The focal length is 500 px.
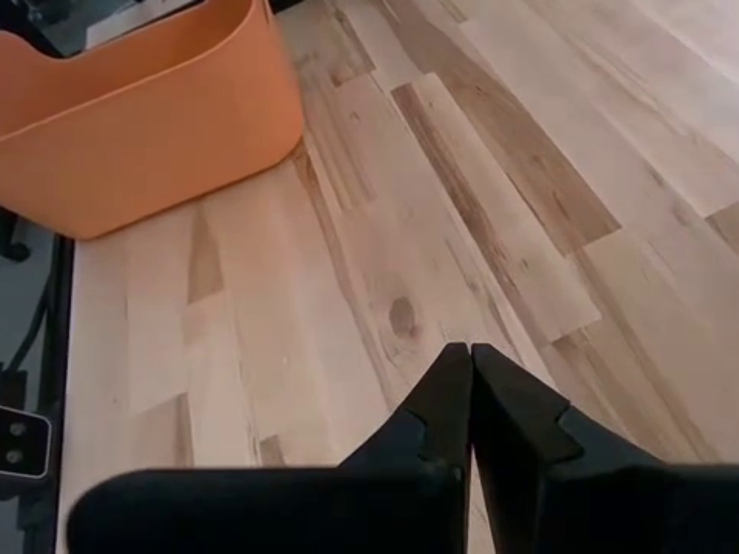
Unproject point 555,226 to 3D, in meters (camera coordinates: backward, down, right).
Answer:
(-0.322, -0.033, 0.124)

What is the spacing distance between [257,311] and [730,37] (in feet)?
1.36

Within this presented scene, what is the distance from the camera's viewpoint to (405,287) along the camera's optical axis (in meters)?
0.34

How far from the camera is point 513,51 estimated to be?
42.7 cm

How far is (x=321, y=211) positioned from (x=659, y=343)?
258 millimetres

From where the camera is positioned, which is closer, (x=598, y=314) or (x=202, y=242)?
(x=598, y=314)

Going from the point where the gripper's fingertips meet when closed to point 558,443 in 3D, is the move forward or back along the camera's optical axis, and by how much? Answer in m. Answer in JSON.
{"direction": "back", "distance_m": 0.046}

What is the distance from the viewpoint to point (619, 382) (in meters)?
0.26

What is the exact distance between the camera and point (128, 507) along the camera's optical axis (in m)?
0.04

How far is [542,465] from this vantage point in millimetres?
57

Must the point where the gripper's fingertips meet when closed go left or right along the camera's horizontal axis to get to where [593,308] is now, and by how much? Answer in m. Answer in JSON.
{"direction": "right", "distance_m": 0.110}

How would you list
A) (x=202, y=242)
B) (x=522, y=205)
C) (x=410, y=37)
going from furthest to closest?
(x=410, y=37) > (x=202, y=242) > (x=522, y=205)

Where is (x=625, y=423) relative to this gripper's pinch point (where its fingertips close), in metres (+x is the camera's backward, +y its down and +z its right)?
(-0.140, 0.058, 0.111)

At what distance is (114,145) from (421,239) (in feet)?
0.76

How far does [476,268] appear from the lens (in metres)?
0.33

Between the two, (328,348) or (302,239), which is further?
(302,239)

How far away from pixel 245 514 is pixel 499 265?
0.30 m

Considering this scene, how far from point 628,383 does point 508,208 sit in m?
0.14

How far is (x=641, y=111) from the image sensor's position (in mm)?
347

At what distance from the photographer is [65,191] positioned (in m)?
0.41

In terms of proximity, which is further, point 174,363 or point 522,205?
point 174,363

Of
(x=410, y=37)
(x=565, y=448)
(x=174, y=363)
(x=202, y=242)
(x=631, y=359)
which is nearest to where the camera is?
(x=565, y=448)

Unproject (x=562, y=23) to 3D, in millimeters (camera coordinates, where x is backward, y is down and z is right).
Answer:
(-425, -225, 171)

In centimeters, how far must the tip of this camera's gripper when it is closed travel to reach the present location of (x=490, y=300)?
21.1

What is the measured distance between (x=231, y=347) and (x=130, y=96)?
0.18 m

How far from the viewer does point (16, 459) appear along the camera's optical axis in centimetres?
33.0

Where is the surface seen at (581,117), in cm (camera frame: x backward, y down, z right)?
(-36.3, -12.1, 16.1)
